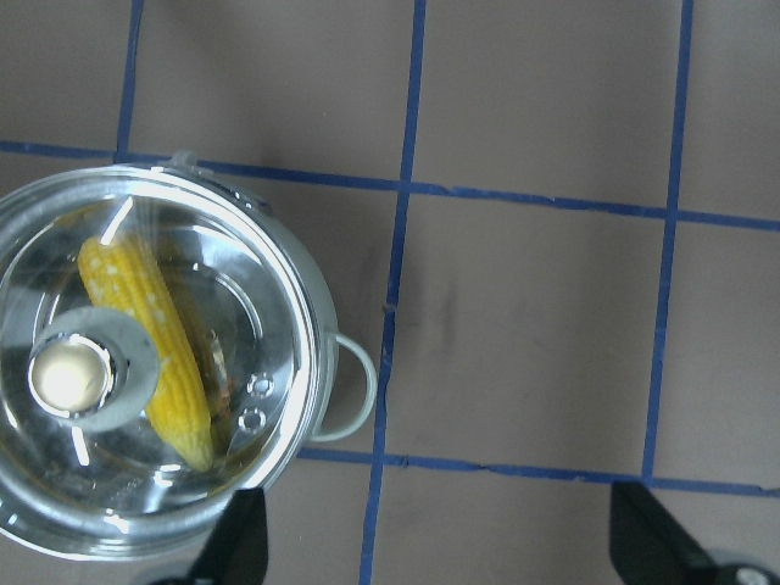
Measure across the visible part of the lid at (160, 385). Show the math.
True size ≈ 23.4 cm
Edges: (160, 167), (160, 549)
Size in the image = 549 − 167 = 382 px
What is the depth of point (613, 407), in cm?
49.2
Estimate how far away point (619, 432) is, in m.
0.492
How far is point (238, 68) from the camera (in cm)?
48.0
